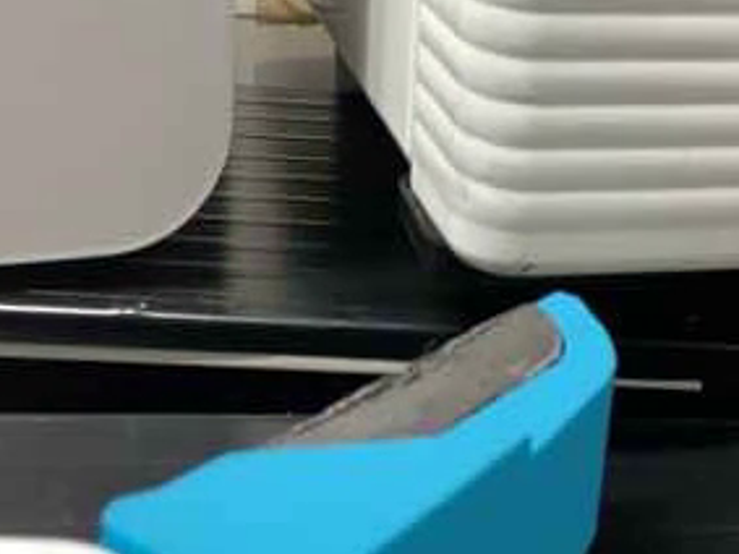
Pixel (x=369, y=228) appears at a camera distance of 33.8 cm.
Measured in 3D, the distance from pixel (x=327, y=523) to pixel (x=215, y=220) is 24.8 cm.
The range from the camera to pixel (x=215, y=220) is 33.6 cm.
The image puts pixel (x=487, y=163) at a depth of 23.8 cm.
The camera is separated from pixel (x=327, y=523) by 9.4 cm.
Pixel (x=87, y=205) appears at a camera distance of 28.3 cm.
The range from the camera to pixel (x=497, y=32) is 22.5 cm.
